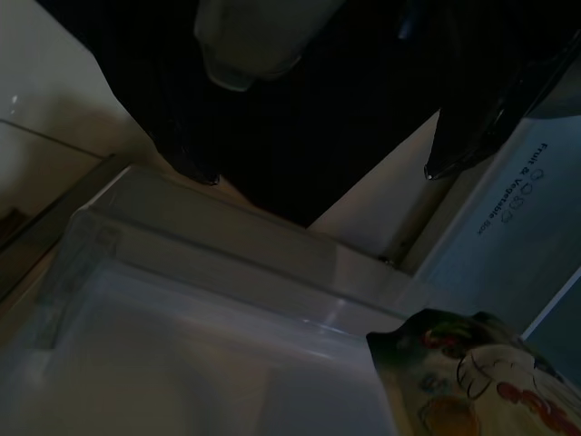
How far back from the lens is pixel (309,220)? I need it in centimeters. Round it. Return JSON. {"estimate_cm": 68}
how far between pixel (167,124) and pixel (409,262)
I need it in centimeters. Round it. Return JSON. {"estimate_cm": 69}
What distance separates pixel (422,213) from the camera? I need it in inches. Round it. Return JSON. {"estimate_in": 28}
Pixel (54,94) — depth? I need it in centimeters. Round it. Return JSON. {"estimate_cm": 52}
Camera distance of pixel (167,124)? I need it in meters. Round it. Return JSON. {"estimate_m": 0.08}
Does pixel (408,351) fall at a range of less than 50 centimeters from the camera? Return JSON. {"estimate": true}
